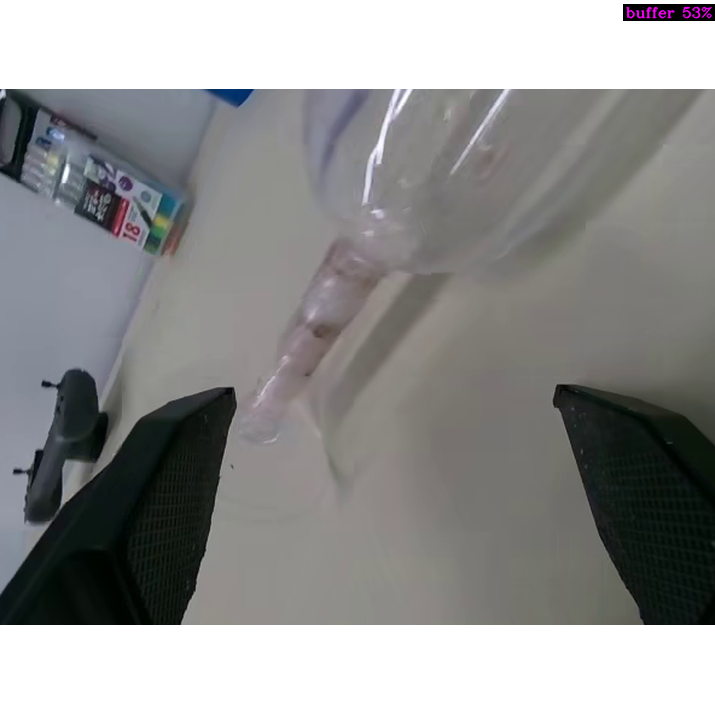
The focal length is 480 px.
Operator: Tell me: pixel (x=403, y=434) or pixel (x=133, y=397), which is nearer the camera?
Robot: Pixel (x=403, y=434).
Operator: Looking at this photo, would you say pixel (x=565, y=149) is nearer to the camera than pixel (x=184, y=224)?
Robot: Yes.
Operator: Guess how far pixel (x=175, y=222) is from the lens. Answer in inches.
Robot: 18.9 inches.
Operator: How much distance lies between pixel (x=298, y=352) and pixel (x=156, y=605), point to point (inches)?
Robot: 4.2 inches.
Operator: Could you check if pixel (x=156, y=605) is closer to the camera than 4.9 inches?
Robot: Yes.
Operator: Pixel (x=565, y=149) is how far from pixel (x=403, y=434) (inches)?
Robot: 3.4 inches.
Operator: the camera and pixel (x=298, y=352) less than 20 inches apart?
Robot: Yes.
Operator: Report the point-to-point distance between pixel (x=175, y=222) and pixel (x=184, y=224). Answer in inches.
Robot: 0.4 inches.
